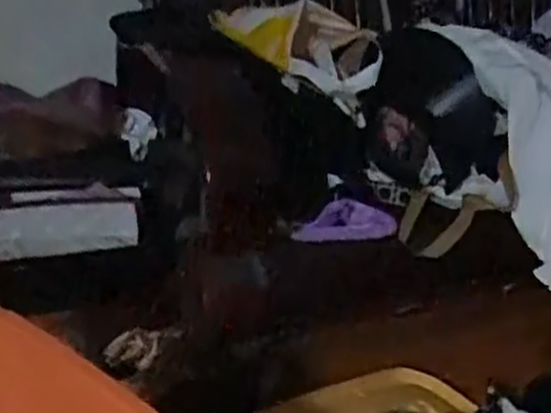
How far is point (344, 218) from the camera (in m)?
1.17
